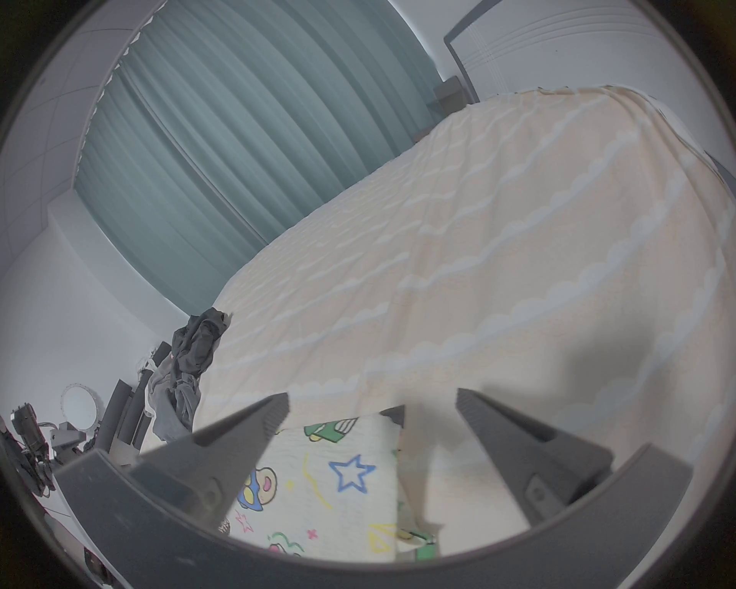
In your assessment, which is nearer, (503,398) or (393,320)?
(503,398)

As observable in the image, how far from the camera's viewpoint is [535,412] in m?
0.082

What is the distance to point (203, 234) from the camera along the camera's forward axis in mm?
1337

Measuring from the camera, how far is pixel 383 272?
25.8 centimetres

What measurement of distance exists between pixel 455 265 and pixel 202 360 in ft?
2.113

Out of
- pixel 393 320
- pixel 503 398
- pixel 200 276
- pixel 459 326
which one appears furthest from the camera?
pixel 200 276

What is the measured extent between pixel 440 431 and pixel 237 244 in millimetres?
1825

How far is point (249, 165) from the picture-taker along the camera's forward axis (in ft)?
3.576

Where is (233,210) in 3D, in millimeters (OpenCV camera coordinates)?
(-1018, -642, 1262)

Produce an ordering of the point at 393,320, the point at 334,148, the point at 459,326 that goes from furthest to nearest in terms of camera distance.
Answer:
the point at 334,148
the point at 393,320
the point at 459,326

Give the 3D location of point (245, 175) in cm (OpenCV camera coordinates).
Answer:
(-85.7, -83.5, 112.8)

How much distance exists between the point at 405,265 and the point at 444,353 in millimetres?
125

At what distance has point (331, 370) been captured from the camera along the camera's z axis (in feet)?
0.648

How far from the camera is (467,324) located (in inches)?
5.64

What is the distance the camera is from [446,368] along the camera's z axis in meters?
0.133

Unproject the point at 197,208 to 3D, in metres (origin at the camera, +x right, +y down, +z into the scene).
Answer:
(-1.343, -0.687, 1.193)

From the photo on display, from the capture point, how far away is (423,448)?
107 mm

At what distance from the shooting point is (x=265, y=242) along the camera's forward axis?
1.469 metres

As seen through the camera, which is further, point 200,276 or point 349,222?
point 200,276

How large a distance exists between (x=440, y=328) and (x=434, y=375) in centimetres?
4.0

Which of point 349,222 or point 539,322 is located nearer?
point 539,322

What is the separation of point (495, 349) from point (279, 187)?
1.527 meters

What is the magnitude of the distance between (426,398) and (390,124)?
4.833 ft
